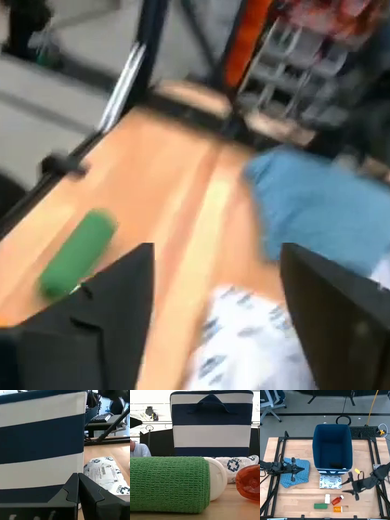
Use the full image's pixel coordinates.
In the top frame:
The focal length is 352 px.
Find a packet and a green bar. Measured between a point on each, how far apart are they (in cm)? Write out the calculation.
Packet: pixel (251, 331), depth ~ 30.5 cm
Green bar: pixel (78, 251), depth ~ 33.9 cm
Difference across the image ~ 17.3 cm
Depth difference = 33.9 - 30.5 = 3.4 cm
Total distance = sqrt(difference across the image**2 + depth difference**2) = sqrt(17.3**2 + 3.4**2) = 17.6 cm
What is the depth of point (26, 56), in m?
0.643
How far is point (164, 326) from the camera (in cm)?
33.9
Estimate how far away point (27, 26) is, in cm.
61.2
